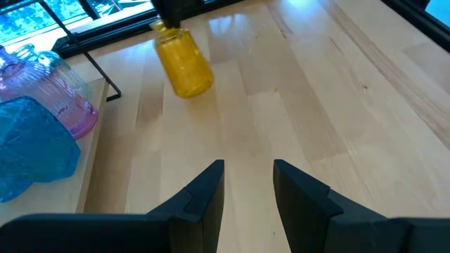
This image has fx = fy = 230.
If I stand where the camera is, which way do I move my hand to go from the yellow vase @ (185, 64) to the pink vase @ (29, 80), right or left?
Left
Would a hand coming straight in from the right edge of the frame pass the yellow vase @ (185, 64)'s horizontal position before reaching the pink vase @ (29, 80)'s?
Yes
